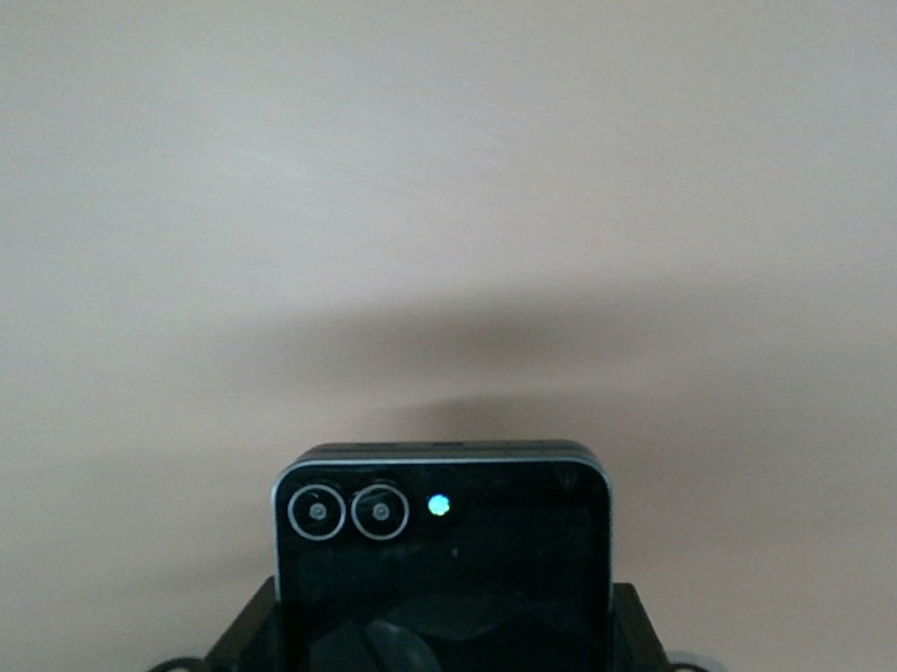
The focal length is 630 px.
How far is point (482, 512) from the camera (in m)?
0.14
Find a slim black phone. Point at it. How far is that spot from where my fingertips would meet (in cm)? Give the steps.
Where the fingertips would meet: at (450, 603), depth ~ 16.4 cm
Slim black phone: at (443, 579), depth ~ 13.7 cm
Ahead = object depth - fingertip depth = 13.7 - 16.4 = -2.7 cm
Right of the fingertips ~ 0.0 cm
Down from the fingertips ~ -1.6 cm
Straight-line distance = sqrt(ahead**2 + right**2 + down**2) = sqrt((-2.7)**2 + 0.0**2 + (-1.6)**2) = 3.1 cm
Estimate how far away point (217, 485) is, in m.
0.24
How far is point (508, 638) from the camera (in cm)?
13.8
